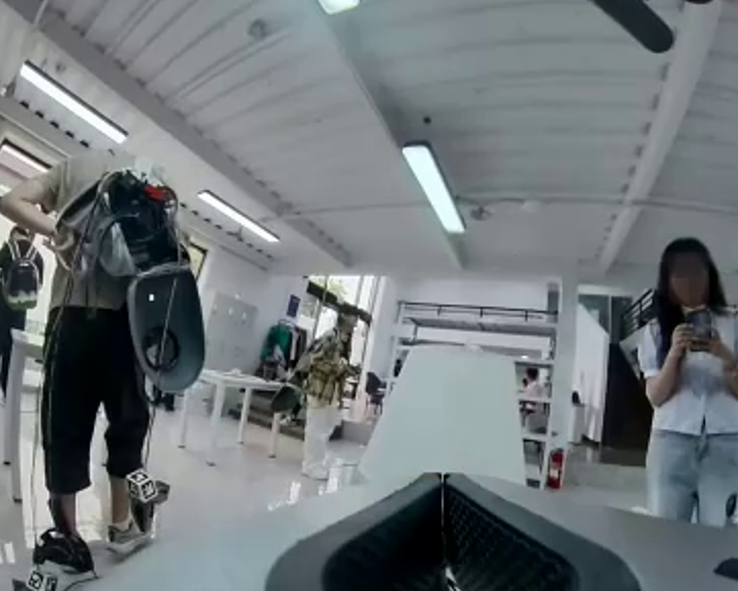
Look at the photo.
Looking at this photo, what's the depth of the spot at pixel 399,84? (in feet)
6.5
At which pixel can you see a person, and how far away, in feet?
694,389, 2.2 feet
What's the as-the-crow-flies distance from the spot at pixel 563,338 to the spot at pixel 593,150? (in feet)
7.4
